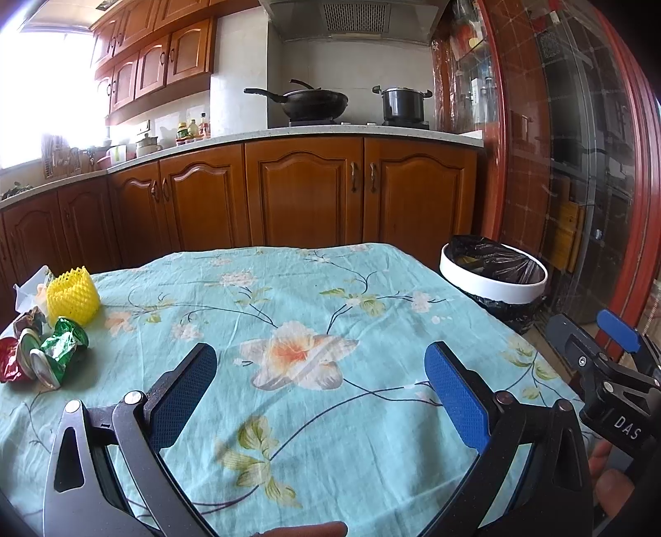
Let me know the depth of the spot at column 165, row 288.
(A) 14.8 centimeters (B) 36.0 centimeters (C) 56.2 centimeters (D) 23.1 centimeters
(B)
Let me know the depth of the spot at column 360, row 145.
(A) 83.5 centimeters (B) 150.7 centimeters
(A)
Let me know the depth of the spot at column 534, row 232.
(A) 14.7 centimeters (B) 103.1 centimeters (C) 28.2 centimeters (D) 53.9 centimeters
(D)
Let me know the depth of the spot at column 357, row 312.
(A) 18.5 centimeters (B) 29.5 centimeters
(B)
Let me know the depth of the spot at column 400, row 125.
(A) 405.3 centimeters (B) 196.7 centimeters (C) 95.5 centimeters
(C)
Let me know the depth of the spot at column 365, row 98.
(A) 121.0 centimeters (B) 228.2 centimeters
(A)
